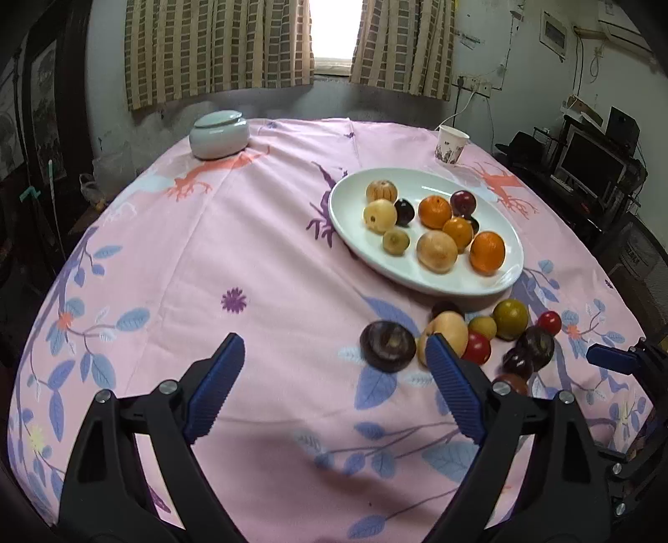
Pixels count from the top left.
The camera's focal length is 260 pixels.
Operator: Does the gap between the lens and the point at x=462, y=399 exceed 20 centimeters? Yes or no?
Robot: no
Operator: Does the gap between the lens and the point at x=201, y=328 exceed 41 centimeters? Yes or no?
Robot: no
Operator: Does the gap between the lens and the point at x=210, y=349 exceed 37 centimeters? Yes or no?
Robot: no
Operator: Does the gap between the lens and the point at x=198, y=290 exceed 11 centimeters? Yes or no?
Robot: yes
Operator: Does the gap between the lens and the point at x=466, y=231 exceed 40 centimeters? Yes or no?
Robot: no
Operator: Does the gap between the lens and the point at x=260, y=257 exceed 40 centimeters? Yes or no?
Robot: no
